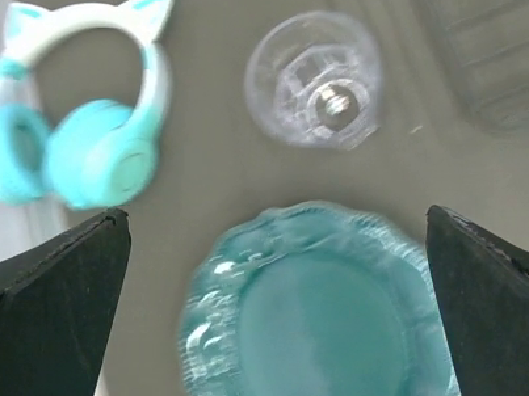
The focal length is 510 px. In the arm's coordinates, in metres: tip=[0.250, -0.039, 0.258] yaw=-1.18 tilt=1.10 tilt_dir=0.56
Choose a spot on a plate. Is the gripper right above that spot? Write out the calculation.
Plate: at (315, 363)
Going straight down, the gripper lands at: (378, 244)
Error right in the picture ≈ -0.051 m
Error up in the picture ≈ -0.084 m
Picture right, in the arm's axes = (cos(yaw), sin(yaw)) = (cos(-1.18), sin(-1.18)) = (0.381, -0.925)
Picture up, in the arm's axes = (-sin(yaw), cos(yaw)) = (0.925, 0.381)
Move = error right · picture right + error up · picture up = -0.051 · (0.381, -0.925) + (-0.084) · (0.925, 0.381) = (-0.097, 0.015) m
New position = tip + move = (0.250, -0.039) + (-0.097, 0.015) = (0.153, -0.024) m
Distance to move = √((-0.097)² + 0.015²) = 0.098 m
Lined up (within 0.02 m)? 0.098 ≥ 0.02, so no
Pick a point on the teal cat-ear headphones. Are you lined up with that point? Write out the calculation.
Teal cat-ear headphones: at (97, 159)
Going straight down, the gripper lands at: (378, 244)
Error right in the picture ≈ -0.197 m
Error up in the picture ≈ 0.063 m
Picture right, in the arm's axes = (cos(yaw), sin(yaw)) = (cos(-1.18), sin(-1.18)) = (0.381, -0.925)
Picture up, in the arm's axes = (-sin(yaw), cos(yaw)) = (0.925, 0.381)
Move = error right · picture right + error up · picture up = -0.197 · (0.381, -0.925) + 0.063 · (0.925, 0.381) = (-0.017, 0.206) m
New position = tip + move = (0.250, -0.039) + (-0.017, 0.206) = (0.233, 0.167) m
Distance to move = √((-0.017)² + 0.206²) = 0.207 m
Lined up (within 0.02 m)? 0.207 ≥ 0.02, so no
